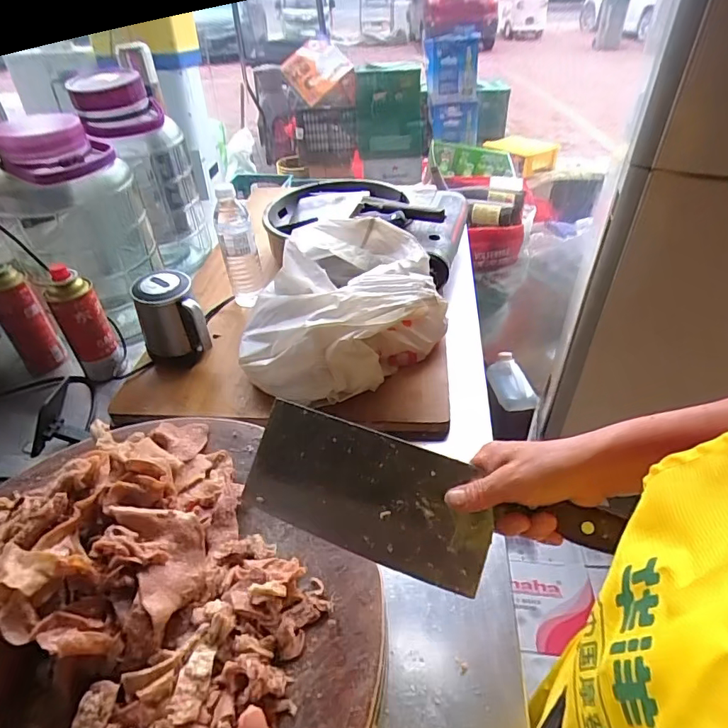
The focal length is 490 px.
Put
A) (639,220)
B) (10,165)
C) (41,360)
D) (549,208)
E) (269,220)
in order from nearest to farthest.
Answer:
(10,165), (41,360), (269,220), (639,220), (549,208)

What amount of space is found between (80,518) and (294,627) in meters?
0.210

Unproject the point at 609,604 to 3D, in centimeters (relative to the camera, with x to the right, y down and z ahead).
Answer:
(12.2, 12.0, 24.2)

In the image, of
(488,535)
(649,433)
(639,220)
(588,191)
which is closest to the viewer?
(649,433)

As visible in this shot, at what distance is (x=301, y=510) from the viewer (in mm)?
421

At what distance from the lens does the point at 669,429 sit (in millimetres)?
351

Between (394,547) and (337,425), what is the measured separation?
111 millimetres

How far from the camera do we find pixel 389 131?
5.189 feet

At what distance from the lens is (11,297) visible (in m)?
0.708

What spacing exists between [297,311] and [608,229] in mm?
845

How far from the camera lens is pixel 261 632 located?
39.7cm

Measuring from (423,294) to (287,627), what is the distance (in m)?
0.433

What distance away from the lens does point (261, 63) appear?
7.926 feet

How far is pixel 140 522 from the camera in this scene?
42.6cm

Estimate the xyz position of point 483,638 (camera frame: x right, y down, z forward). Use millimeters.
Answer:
(116, 267, 473)

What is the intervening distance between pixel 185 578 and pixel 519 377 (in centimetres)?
138.5

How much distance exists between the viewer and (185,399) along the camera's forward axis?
2.292 ft

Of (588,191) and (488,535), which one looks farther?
(588,191)

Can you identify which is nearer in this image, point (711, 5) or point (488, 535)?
point (488, 535)

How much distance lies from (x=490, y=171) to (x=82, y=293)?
1.498 metres

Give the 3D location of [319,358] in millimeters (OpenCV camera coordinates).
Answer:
(-60, -7, 651)

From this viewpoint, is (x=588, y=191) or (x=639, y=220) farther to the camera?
(x=588, y=191)

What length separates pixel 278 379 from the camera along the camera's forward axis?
66.8cm
